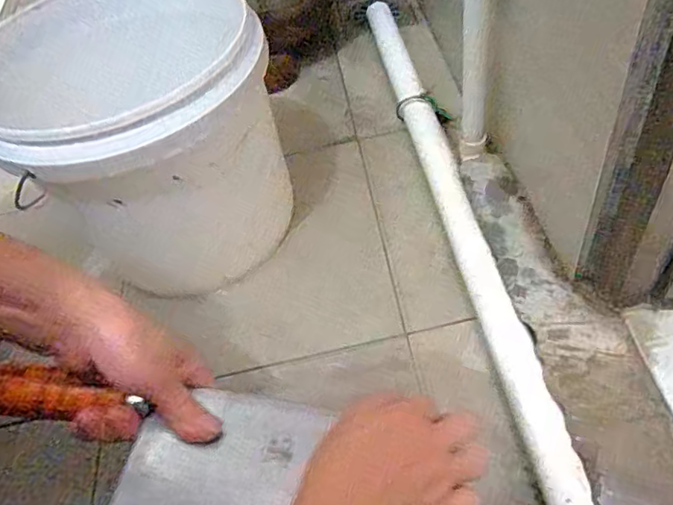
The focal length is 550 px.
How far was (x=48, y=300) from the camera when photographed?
1.192ft

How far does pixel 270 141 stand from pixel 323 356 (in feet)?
0.764

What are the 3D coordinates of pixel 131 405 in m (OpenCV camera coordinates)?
(-0.133, 0.099, 0.386)

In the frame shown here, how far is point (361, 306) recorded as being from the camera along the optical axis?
590mm

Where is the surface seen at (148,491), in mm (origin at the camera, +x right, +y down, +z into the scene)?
(-112, 143, 358)

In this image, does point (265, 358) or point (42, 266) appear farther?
point (265, 358)

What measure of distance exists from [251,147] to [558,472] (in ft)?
1.276

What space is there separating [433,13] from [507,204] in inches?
21.12

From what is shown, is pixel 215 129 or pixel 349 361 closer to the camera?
pixel 215 129

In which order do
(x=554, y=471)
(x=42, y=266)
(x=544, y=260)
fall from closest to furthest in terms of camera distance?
(x=42, y=266) → (x=554, y=471) → (x=544, y=260)

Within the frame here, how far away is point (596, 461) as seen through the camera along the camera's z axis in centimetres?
41.7

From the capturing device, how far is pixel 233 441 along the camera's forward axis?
385 millimetres

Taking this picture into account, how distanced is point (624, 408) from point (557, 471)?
0.075 m

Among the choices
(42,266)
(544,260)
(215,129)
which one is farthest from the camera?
(544,260)

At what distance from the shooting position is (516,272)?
1.692ft

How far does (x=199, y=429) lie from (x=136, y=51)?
0.393 metres

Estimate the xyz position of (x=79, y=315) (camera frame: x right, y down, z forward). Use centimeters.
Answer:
(-16.0, 3.8, 36.7)

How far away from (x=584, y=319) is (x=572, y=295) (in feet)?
0.084

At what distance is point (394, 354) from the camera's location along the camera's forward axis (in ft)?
1.789

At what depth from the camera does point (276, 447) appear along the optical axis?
38.5 cm

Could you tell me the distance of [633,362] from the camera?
45.1cm

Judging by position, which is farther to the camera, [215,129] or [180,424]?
[215,129]

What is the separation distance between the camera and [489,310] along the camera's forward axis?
50.9cm
